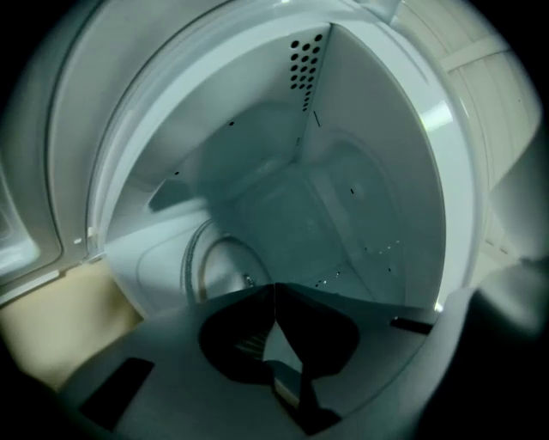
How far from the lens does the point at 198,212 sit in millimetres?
172

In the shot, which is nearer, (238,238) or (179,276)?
(179,276)

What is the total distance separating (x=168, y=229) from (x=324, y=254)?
289 millimetres

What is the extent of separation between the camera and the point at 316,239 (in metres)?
0.276

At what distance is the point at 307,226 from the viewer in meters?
0.274

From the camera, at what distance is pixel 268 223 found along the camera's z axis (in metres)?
0.280

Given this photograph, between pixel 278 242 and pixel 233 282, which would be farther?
pixel 278 242

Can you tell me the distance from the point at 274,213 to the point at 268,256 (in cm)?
9.8

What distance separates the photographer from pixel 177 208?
0.416ft

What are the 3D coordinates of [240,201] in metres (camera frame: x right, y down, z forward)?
(-0.074, -0.041, 0.276)

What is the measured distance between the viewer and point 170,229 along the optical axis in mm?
121

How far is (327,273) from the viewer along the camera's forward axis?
0.916ft

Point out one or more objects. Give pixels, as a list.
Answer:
- round clear glass turntable plate (214, 265)

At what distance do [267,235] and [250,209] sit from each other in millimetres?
67

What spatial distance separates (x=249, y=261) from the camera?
9.54 inches

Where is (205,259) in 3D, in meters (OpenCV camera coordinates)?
(-0.090, 0.052, 0.154)

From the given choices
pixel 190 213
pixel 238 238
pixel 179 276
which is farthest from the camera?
pixel 238 238

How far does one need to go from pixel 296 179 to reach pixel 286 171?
27 mm
